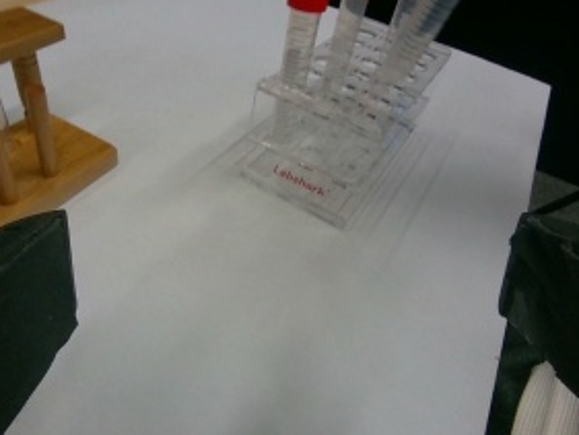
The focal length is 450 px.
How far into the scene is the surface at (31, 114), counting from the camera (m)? Approx. 0.219 m
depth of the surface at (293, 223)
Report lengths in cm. Approx. 28.7 cm
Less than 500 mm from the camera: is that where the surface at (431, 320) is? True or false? True
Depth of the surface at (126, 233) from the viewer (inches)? Approx. 9.9 in
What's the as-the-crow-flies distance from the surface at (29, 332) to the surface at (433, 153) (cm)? Approx. 35.6 cm
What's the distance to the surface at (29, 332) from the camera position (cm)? Approx. 6.8 cm
